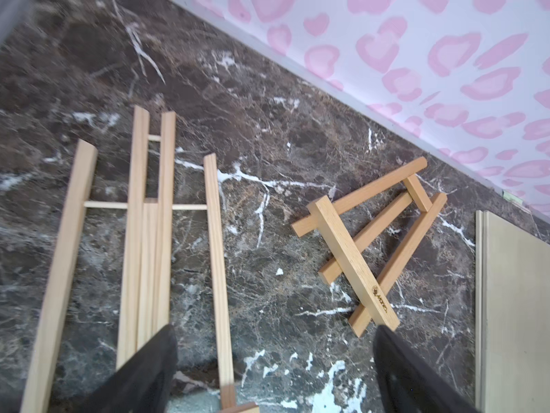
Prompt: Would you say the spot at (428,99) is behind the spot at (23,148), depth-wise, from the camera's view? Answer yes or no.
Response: Yes.

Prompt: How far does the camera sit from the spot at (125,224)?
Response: Roughly 0.258 metres.

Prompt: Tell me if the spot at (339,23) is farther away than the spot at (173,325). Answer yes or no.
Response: Yes.

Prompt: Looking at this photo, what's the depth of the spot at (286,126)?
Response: Roughly 0.352 metres.

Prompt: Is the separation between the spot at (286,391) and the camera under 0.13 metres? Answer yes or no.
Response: No.

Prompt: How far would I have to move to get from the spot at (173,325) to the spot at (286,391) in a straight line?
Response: Roughly 0.160 metres.

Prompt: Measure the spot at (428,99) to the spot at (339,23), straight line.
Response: Roughly 0.201 metres.

